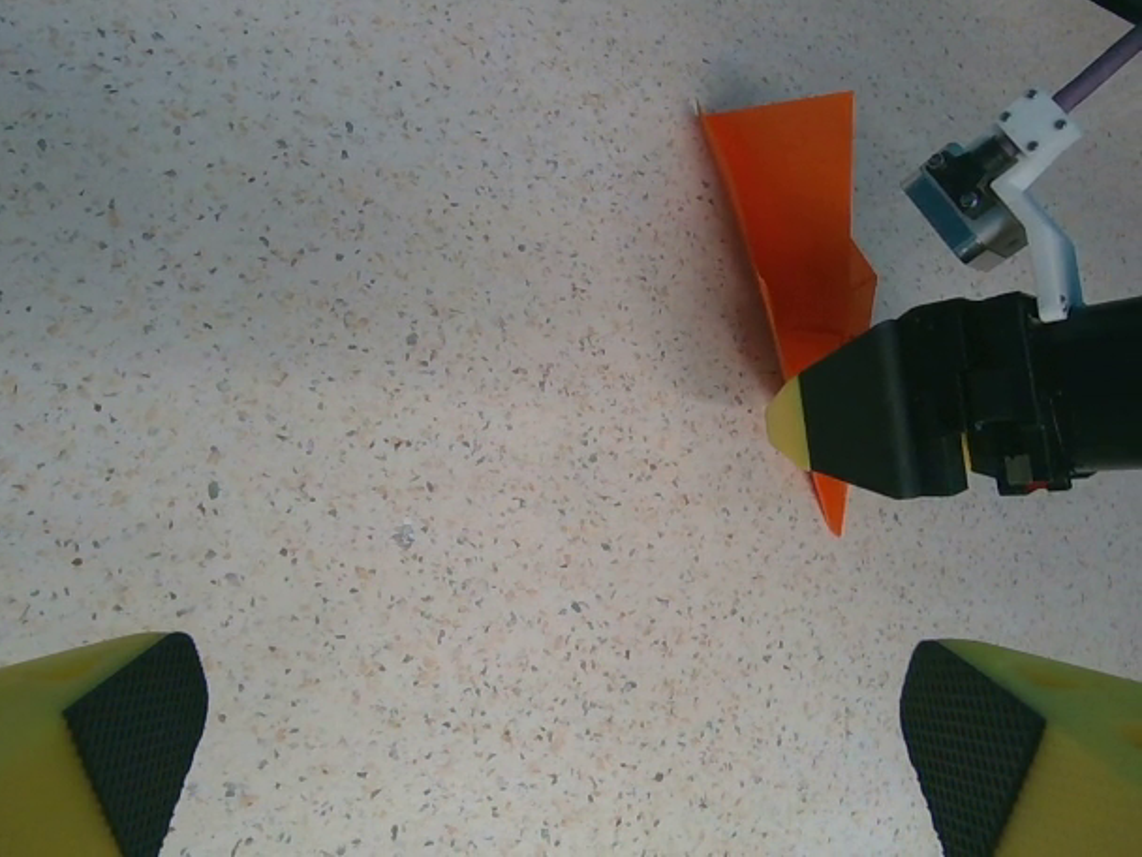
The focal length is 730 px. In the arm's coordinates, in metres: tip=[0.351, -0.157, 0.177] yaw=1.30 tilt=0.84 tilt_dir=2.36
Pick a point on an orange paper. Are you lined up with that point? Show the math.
Orange paper: pixel (786, 156)
Going straight down, the gripper lands at: (307, 617)
Error right in the image: about 0.185 m
Error up in the image: about 0.198 m
Image right, in the arm's axes = (cos(yaw), sin(yaw)) = (cos(1.30), sin(1.30)) = (0.267, 0.964)
Image up, in the arm's axes = (-sin(yaw), cos(yaw)) = (-0.964, 0.267)
Move = error right * image right + error up * image up = 0.185 * (0.267, 0.964) + 0.198 * (-0.964, 0.267) = (-0.141, 0.231) m
Goal = tip + move = (0.351, -0.157) + (-0.141, 0.231) = (0.210, 0.074) m
Distance to move = sqrt((-0.141)^2 + 0.231^2) = 0.271 m
Lined up (within 0.02 m)? 0.271 >= 0.02, so no
